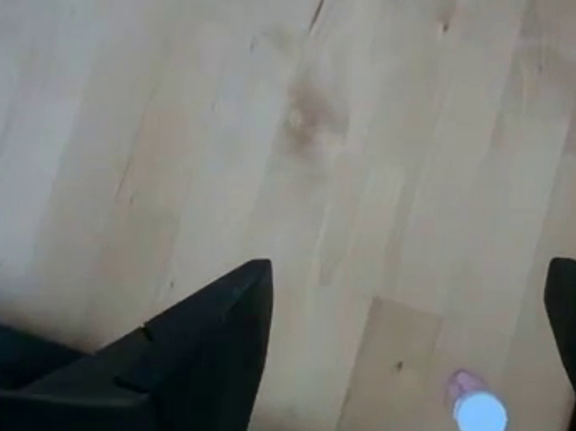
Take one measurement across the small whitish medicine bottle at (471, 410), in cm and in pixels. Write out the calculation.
Physical size ≈ 2.6 cm
Edge pixels: (456, 424), (491, 393)
Size in pixels = √((491 - 456)² + (424 - 393)²) = 47 px
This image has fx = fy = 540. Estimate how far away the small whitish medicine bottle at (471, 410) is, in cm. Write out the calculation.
Distance from the camera = focal length · physical size / size in pixels = 540 · 2.6 / 47 = 29.9 cm
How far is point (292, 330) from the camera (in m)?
0.364
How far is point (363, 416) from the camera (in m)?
0.358
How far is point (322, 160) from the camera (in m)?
0.371
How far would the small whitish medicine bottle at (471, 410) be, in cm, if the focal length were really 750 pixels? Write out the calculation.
Distance from the camera = focal length · physical size / size in pixels = 750 · 2.6 / 47 = 41.5 cm
